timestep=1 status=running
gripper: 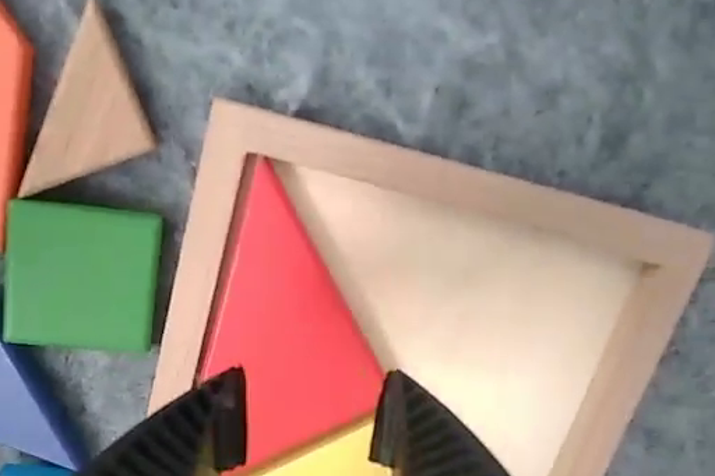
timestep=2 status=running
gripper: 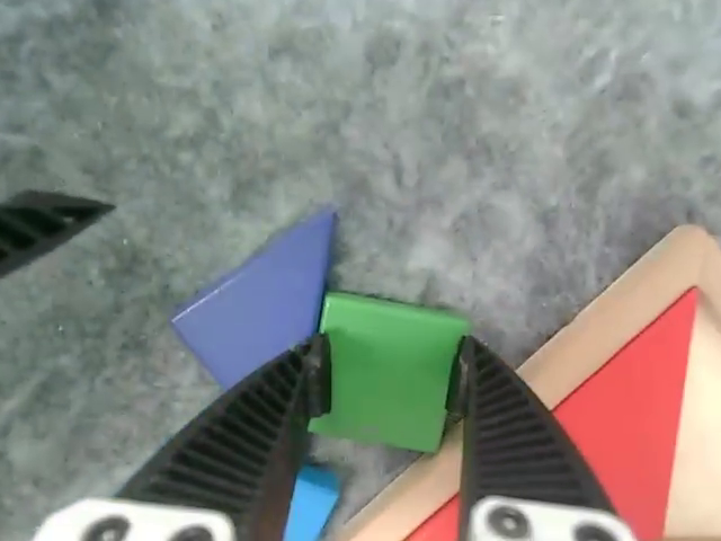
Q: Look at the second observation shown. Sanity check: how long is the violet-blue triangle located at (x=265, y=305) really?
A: 4.0 centimetres
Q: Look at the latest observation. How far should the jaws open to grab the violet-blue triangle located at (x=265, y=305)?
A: 2.3 centimetres
